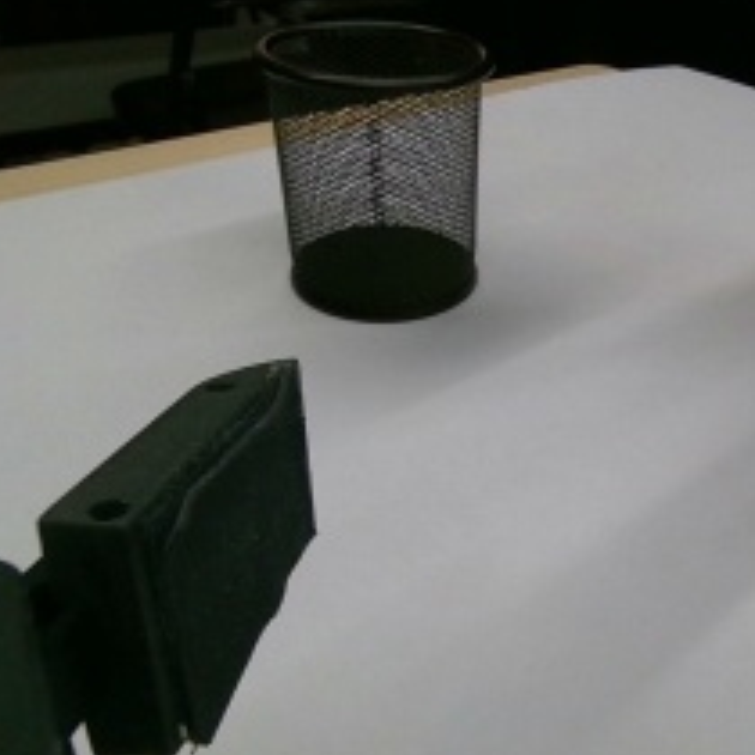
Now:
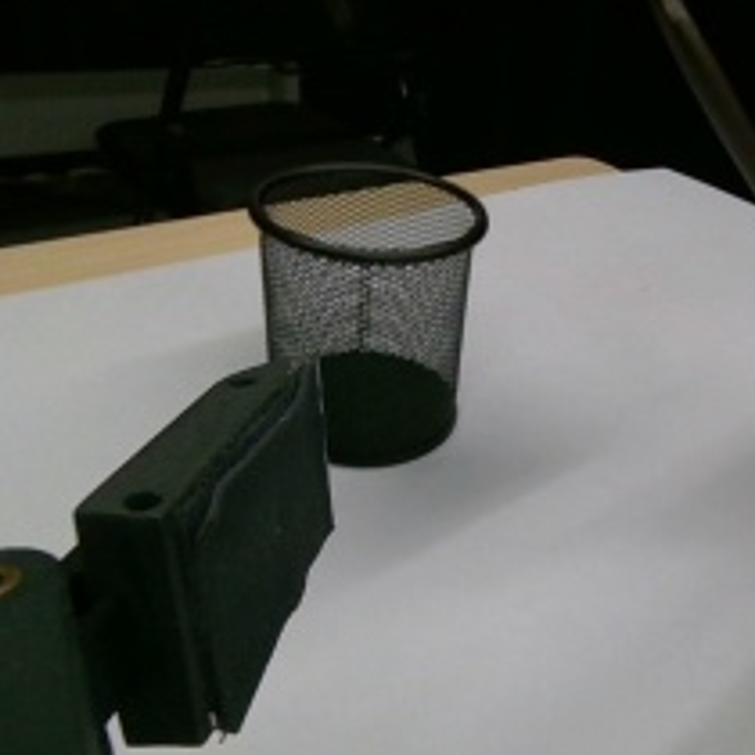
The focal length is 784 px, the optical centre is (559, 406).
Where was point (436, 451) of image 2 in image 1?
[456, 307]
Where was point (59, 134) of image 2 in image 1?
[75, 104]
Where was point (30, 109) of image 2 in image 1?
[45, 80]
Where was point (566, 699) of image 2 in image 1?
[592, 501]
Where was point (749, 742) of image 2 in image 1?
out of view
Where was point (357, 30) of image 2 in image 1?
out of view
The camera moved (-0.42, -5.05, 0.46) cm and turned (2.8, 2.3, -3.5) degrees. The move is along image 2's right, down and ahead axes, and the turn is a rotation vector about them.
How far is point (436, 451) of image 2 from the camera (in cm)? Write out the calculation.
In image 1: (456, 307)
Lens distortion: small
Without the rotation = (456, 307) rotated by (-2.8, -2.3, 3.5) degrees = (430, 338)
Parallax in y = 338 − 451 = -113 px
Pixels from centre = 338 − 406 = -68 px
Depth = (focal length × move down − pixels from centre × move ahead) / parallax = (784 × (-5.05) − (-68) × 0.46) / (-113) = (-3959.2 − (-31.28)) / (-113) = -3927.92 / (-113) = 34.8 cm
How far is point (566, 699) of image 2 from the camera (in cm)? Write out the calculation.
In image 1: (592, 501)
Lens distortion: small
Without the rotation = (592, 501) rotated by (-2.8, -2.3, 3.5) degrees = (554, 541)
Parallax in y = 541 − 699 = -158 px
Pixels from centre = 541 − 406 = 135 px
Depth = (focal length × move down − pixels from centre × move ahead) / parallax = (784 × (-5.05) − 135 × 0.46) / (-158) = (-3959.2 − 62.1) / (-158) = -4021.3 / (-158) = 25.5 cm
